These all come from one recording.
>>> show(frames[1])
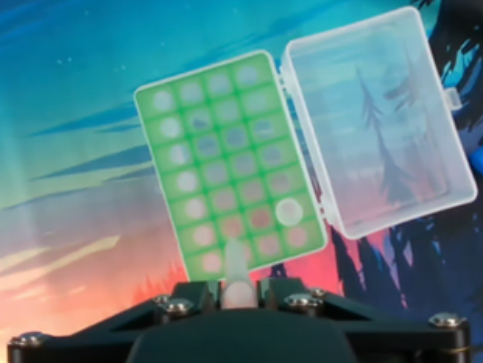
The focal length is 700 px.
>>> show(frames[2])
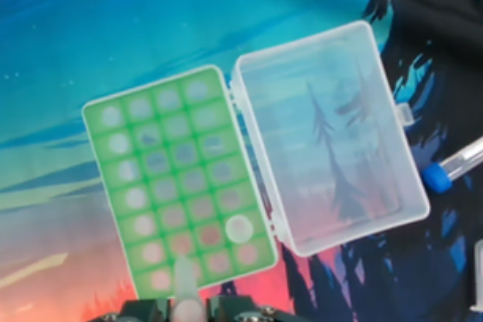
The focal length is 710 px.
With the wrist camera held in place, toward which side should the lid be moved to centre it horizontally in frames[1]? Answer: left
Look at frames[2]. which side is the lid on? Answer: right
